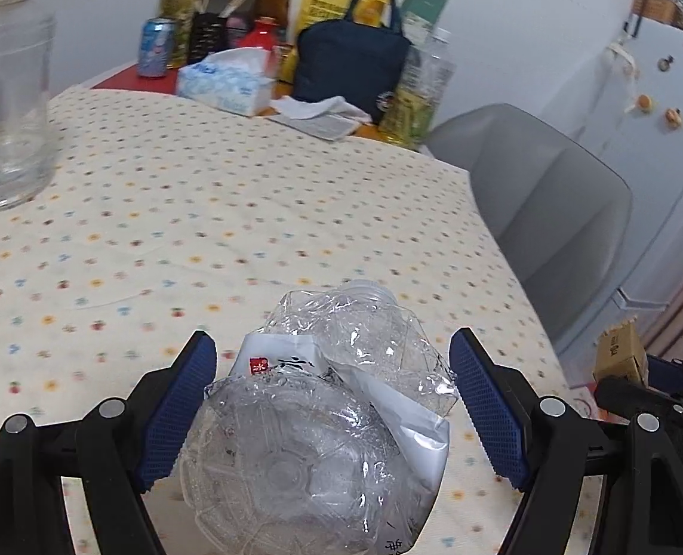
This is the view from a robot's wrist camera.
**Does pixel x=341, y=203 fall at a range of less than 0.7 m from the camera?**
yes

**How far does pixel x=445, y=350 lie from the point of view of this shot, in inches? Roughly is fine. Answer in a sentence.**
The camera is separated from pixel x=445, y=350 by 11 in.

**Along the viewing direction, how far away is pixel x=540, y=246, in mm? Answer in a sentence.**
Along the camera's viewing axis, pixel x=540, y=246 is 634 mm out.

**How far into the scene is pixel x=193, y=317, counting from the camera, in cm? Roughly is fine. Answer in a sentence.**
Pixel x=193, y=317 sits 23 cm from the camera.

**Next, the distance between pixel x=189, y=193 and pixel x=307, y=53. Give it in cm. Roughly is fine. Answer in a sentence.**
The actual distance between pixel x=189, y=193 and pixel x=307, y=53 is close to 44 cm.

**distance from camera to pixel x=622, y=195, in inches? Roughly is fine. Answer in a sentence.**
Seen from the camera, pixel x=622, y=195 lies at a depth of 21 in.

